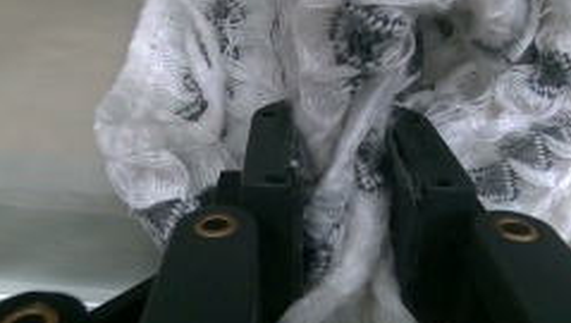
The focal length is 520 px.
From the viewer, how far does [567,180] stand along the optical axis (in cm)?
9.3

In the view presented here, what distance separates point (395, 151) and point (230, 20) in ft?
0.14

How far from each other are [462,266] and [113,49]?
8.8 centimetres

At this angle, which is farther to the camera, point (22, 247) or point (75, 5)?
point (75, 5)

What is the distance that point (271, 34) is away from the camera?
0.10m

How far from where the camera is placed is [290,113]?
0.09 m

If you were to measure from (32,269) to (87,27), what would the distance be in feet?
0.19

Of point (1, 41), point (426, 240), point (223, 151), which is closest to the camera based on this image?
point (426, 240)

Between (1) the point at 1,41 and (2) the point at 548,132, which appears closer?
(2) the point at 548,132

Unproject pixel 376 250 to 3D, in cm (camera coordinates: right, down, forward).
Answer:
(1.5, 1.4, 8.4)

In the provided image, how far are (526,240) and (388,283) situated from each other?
0.080 ft

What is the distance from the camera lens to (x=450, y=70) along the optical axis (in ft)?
0.31

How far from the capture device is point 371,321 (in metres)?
0.08

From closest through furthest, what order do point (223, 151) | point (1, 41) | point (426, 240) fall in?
point (426, 240), point (223, 151), point (1, 41)

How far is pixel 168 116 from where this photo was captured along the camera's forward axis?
0.10 metres

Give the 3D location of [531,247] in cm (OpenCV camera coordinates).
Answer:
(3.1, 1.1, 6.6)

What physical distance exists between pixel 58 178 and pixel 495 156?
3.40 inches

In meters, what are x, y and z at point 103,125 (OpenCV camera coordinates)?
(-0.036, -0.007, 0.102)

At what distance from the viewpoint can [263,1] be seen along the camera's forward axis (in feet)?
0.33

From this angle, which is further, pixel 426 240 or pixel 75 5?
pixel 75 5

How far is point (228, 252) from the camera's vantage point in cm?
6.5

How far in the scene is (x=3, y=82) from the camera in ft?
0.38
